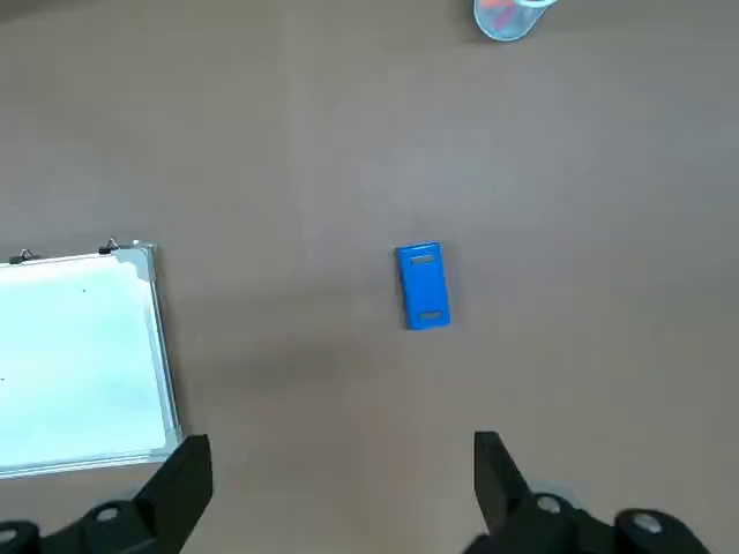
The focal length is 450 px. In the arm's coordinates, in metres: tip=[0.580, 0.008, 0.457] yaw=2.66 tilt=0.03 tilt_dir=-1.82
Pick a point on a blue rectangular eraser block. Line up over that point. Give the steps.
Blue rectangular eraser block: at (419, 260)
Spot straight below the gripper: (367, 289)
Gap right in the picture ≈ 0.066 m
Gap up in the picture ≈ 0.040 m
Picture right, in the arm's axes = (cos(yaw), sin(yaw)) = (cos(2.66), sin(2.66)) = (-0.886, 0.463)
Picture up, in the arm's axes = (-sin(yaw), cos(yaw)) = (-0.463, -0.886)
Move = gap right × picture right + gap up × picture up = 0.066 × (-0.886, 0.463) + 0.040 × (-0.463, -0.886) = (-0.077, -0.005) m
New position = tip + move = (0.580, 0.008) + (-0.077, -0.005) = (0.503, 0.003) m
Length of the move = √((-0.077)² + (-0.005)²) = 0.077 m
Lined up already (within 0.02 m)? 0.077 ≥ 0.02, so no
